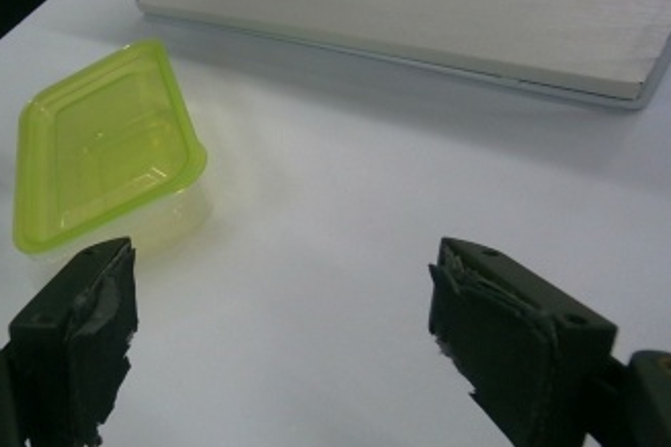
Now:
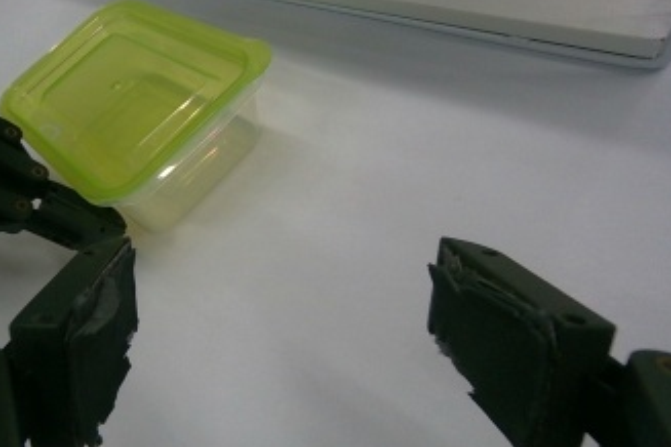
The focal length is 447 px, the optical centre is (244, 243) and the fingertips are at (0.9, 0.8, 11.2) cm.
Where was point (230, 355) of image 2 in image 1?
[225, 365]
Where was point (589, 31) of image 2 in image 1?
[574, 74]
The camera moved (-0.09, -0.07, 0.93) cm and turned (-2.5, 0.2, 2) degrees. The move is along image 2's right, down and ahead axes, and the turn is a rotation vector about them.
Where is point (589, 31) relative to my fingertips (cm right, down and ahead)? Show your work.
In image 1: (574, 74)
Lens distortion: small
Corrected for the turn = (574, 74) rotated by (2.5, -0.2, -2) degrees = (571, 40)
Shift in x = 571 - 589 = -18 px
Pixels from centre = 571 - 244 = 327 px
Depth = (focal length × move right - pixels from centre × move ahead) / shift = (447 × (-0.09) - 327 × 0.93) / (-18) = (-40.23 - 304.11) / (-18) = -344.34 / (-18) = 19.1 cm
Right of the camera ≈ 14.9 cm
Down from the camera ≈ -9.1 cm
Offset = (right, down, depth) - fingertips = (14.9, -9.1, 19.1) - (0.9, 0.8, 11.2) = (14.0, -9.9, 7.9) cm
Between the fingers? no
